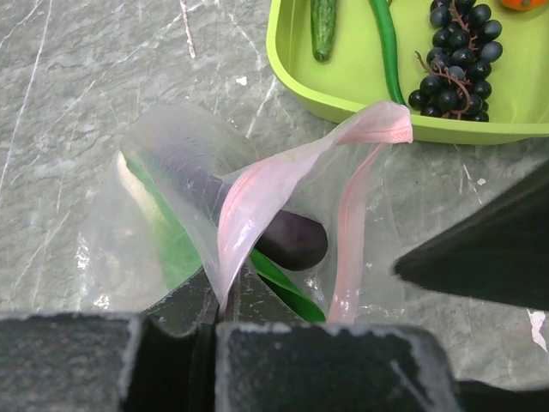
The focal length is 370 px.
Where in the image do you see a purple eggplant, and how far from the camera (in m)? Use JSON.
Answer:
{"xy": [297, 241], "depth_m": 0.264}

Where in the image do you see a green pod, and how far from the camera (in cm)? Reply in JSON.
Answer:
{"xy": [387, 48], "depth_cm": 38.3}

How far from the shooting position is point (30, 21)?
44.4 cm

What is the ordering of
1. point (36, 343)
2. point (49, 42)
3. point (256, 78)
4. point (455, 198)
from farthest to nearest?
point (49, 42) > point (256, 78) > point (455, 198) > point (36, 343)

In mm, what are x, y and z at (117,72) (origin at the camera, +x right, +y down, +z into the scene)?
(-181, -155, 416)

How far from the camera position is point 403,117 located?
0.15m

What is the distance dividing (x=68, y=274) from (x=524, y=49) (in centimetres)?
51.3

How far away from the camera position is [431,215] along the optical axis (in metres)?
0.35

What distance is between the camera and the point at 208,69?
0.41 metres

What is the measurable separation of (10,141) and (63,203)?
10.9 cm

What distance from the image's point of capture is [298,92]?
0.31 m

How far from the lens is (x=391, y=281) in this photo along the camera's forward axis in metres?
0.34

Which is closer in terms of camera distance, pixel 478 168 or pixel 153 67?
pixel 478 168

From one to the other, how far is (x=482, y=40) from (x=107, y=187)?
397 millimetres

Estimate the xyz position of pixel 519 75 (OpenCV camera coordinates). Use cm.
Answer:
(23.9, -12.7, 37.7)

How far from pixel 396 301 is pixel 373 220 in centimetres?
7.6

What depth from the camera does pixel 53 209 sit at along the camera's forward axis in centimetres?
38.2

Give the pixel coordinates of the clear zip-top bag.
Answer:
(142, 196)

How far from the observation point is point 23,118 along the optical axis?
1.350 feet

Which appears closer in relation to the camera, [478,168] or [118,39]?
[478,168]
